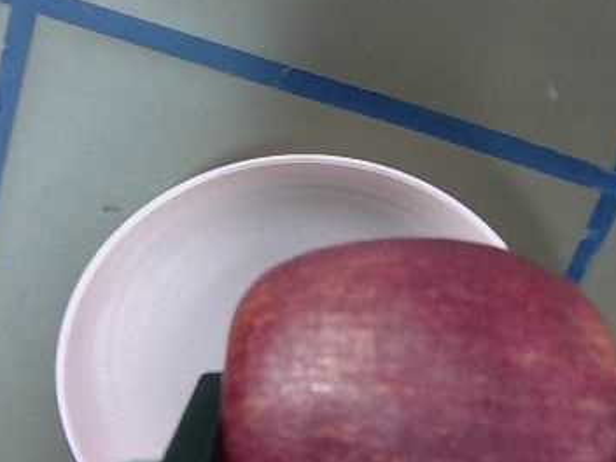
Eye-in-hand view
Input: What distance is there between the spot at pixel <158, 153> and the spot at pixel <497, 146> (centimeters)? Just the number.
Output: 13.6
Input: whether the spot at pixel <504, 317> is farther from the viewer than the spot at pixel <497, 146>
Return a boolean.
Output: false
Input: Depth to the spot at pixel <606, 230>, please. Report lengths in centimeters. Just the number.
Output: 32.9
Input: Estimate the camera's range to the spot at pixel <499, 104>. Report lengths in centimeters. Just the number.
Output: 31.6
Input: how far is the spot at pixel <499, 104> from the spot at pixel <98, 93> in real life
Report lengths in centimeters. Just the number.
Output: 15.7
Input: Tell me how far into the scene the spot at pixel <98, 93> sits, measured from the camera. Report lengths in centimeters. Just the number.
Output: 32.7
